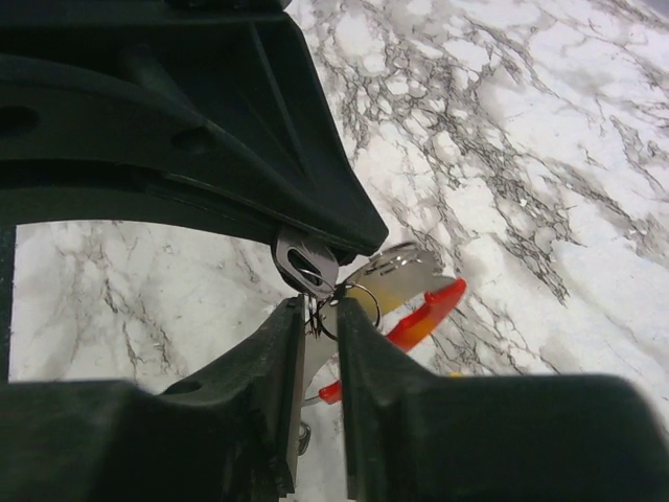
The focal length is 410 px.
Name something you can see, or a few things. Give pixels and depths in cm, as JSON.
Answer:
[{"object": "silvery key", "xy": [305, 265], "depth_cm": 12.6}]

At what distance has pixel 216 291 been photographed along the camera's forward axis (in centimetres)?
30.0

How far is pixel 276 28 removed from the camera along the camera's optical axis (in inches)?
4.83

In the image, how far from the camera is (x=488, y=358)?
0.902ft

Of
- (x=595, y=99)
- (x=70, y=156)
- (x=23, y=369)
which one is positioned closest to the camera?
(x=70, y=156)

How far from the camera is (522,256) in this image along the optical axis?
1.032 ft

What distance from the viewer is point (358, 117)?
39.1 centimetres

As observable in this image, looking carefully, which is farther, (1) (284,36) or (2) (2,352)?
(2) (2,352)

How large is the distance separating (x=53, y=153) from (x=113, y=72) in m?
0.022

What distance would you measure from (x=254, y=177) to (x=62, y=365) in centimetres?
25.4

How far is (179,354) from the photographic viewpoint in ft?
0.906

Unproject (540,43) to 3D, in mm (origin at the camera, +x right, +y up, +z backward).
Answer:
(227, 236, -453)

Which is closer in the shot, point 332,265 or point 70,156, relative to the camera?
point 70,156

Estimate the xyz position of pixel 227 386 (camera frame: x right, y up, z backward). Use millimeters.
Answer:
(-19, -23, -72)

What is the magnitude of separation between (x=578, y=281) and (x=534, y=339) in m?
0.062

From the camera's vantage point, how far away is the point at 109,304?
29.4 centimetres

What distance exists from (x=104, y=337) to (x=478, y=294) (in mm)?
267

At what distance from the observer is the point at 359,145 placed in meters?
0.373
